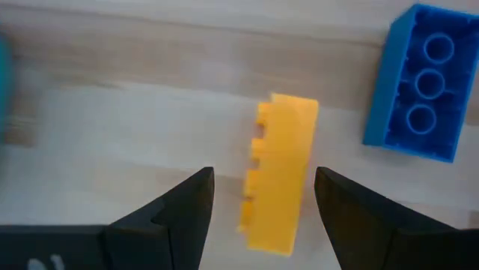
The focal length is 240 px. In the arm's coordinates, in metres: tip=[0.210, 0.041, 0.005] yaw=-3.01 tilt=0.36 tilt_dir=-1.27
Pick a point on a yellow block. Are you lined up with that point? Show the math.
Yellow block: pixel (281, 171)
Going straight down, the gripper lands at: (265, 177)
Offset right in the image ≈ 0.006 m
Offset up in the image ≈ 0.003 m
Image right, in the arm's axes = (cos(yaw), sin(yaw)) = (cos(-3.01), sin(-3.01)) = (-0.991, -0.131)
Image up, in the arm's axes = (-sin(yaw), cos(yaw)) = (0.131, -0.991)
Move = offset right × image right + offset up × image up = 0.006 × (-0.991, -0.131) + 0.003 × (0.131, -0.991) = (-0.006, -0.004) m
Goal = tip + move = (0.210, 0.041) + (-0.006, -0.004) = (0.204, 0.037) m
Length of the move = √((-0.006)² + (-0.004)²) = 0.007 m
Lined up (within 0.02 m)? 0.007 < 0.02, so yes
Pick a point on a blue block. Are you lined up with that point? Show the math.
Blue block: pixel (421, 96)
Going straight down, the gripper lands at: (265, 177)
Offset right in the image ≈ 0.070 m
Offset up in the image ≈ 0.037 m
Image right, in the arm's axes = (cos(yaw), sin(yaw)) = (cos(-3.01), sin(-3.01)) = (-0.991, -0.131)
Image up, in the arm's axes = (-sin(yaw), cos(yaw)) = (0.131, -0.991)
Move = offset right × image right + offset up × image up = 0.070 × (-0.991, -0.131) + 0.037 × (0.131, -0.991) = (-0.065, -0.046) m
Goal = tip + move = (0.210, 0.041) + (-0.065, -0.046) = (0.145, -0.005) m
Length of the move = √((-0.065)² + (-0.046)²) = 0.080 m
Lined up (within 0.02 m)? 0.080 ≥ 0.02, so no
